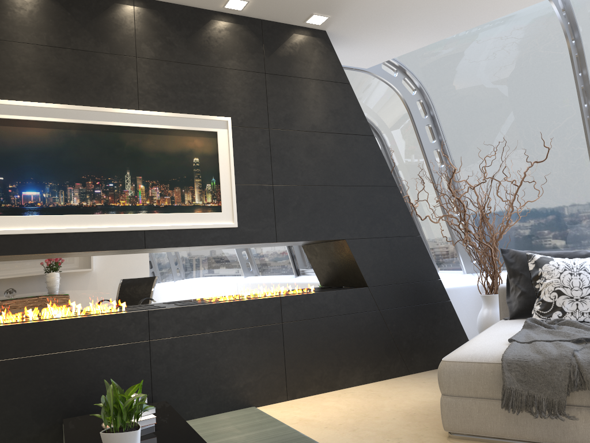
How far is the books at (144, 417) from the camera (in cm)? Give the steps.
Edges: (102, 427), (155, 407)
Actual span ≈ 30.1 cm
Span in pixels = √((155 - 102)² + (427 - 407)²) = 57 px
Focal length ≈ 510 px
Distance = focal length · actual span / span in pixels = 510 · 30.1 / 57 = 269.3 cm
